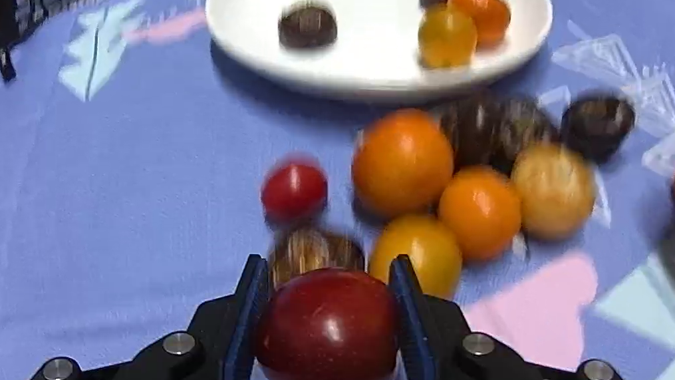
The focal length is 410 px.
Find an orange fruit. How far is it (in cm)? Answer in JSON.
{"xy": [404, 159], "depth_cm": 16.2}
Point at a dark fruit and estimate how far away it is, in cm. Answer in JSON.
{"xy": [326, 349], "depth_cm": 8.5}
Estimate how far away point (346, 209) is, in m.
0.20
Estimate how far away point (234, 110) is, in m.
0.25
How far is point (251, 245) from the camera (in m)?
0.19
